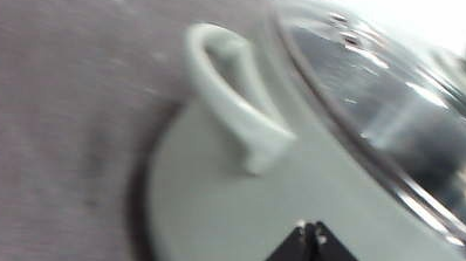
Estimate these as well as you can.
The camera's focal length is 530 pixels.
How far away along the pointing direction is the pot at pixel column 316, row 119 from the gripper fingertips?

77 mm

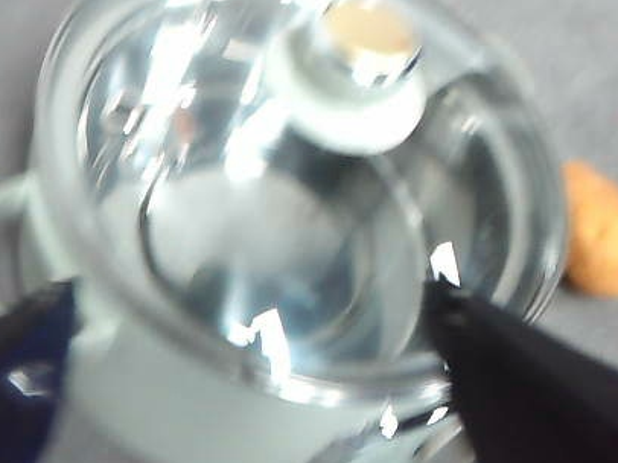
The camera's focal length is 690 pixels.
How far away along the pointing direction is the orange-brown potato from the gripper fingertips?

263 mm

